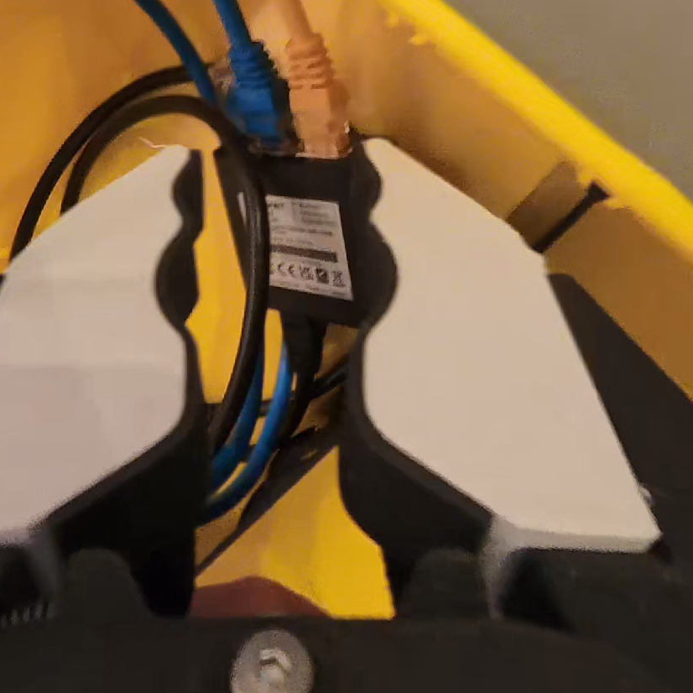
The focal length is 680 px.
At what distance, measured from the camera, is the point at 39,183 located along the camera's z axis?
8.89 inches

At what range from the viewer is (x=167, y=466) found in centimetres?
7.2

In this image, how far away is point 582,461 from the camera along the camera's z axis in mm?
75

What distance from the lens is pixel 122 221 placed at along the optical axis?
0.098 meters

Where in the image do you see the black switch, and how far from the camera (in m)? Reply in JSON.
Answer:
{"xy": [310, 243], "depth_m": 0.183}

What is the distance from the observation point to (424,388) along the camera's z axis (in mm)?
80

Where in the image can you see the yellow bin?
[474,79]
